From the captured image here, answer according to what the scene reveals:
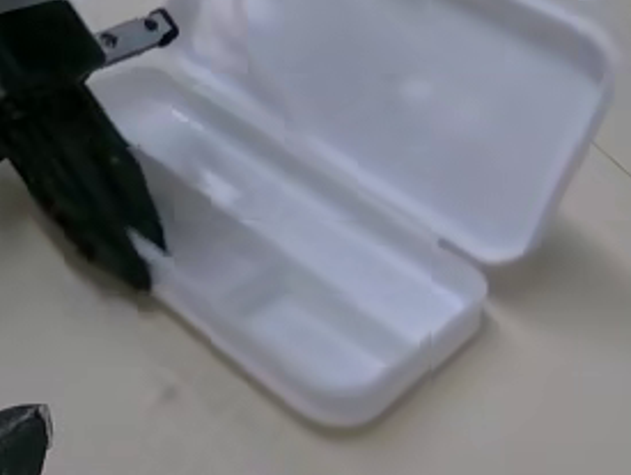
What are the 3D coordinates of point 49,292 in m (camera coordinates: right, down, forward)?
(-0.093, 0.020, 0.315)

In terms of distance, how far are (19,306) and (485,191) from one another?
0.557ft

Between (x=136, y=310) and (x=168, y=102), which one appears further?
(x=168, y=102)

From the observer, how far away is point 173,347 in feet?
0.98

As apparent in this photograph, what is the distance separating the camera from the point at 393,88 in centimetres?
35.5

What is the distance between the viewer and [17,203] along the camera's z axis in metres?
0.35

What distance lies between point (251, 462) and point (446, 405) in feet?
0.22

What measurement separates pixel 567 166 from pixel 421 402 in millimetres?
97

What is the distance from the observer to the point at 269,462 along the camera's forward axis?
27.0 centimetres

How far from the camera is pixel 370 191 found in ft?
1.16

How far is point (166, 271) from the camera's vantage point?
12.41 inches

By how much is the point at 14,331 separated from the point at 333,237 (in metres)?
0.12

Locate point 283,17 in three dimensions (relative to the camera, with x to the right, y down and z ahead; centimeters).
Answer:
(-1.3, -8.9, 38.3)

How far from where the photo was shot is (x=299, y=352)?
0.30 metres

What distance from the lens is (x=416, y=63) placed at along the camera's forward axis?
35.0cm

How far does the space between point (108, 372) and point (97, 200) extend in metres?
0.06

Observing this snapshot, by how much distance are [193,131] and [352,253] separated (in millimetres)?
96

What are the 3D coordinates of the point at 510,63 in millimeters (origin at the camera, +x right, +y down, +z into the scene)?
(68, -60, 329)

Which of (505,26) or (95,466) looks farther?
(505,26)

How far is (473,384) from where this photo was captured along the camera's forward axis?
29.7 centimetres

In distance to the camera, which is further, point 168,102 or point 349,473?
point 168,102
